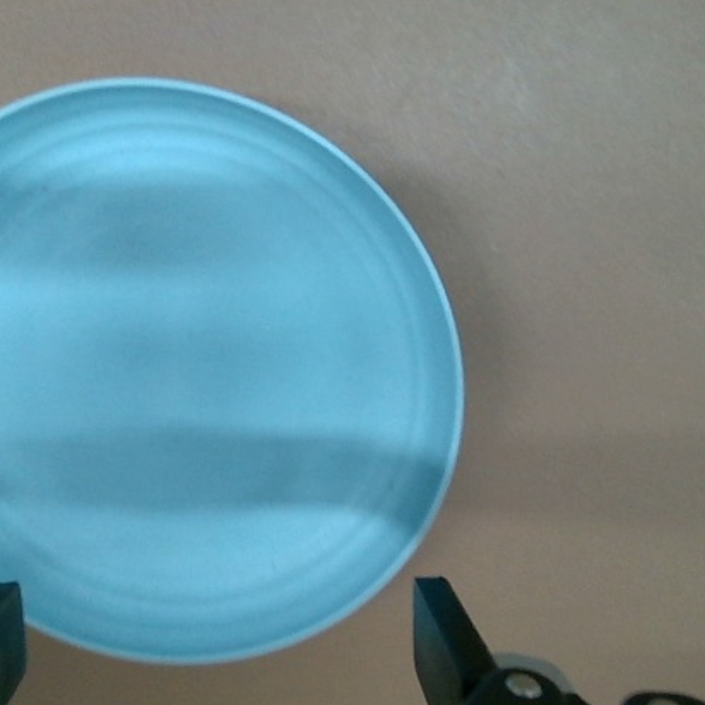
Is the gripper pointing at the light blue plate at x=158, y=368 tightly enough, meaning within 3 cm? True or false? false
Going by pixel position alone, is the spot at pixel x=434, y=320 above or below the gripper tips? above
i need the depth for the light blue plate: 23.5 cm
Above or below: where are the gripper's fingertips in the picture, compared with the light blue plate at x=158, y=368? below
